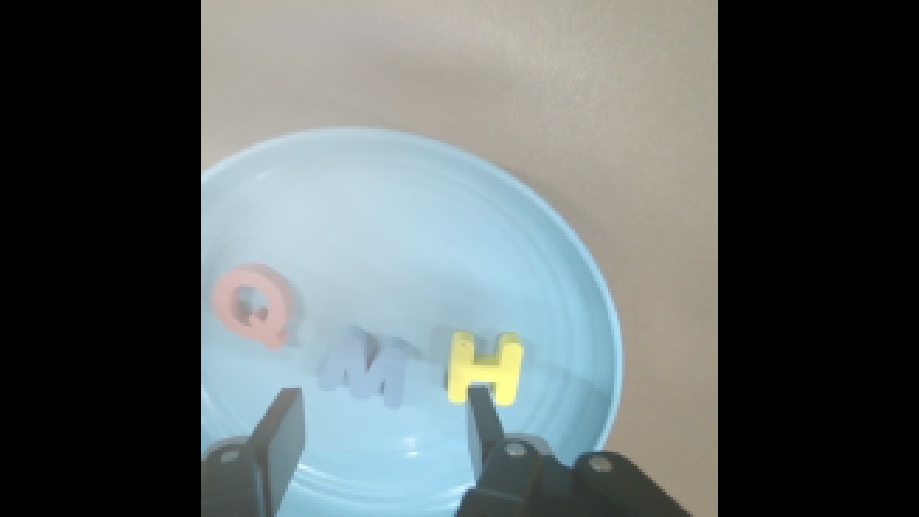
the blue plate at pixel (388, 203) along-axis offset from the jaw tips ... 0.7 inches
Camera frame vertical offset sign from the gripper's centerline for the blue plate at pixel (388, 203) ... up
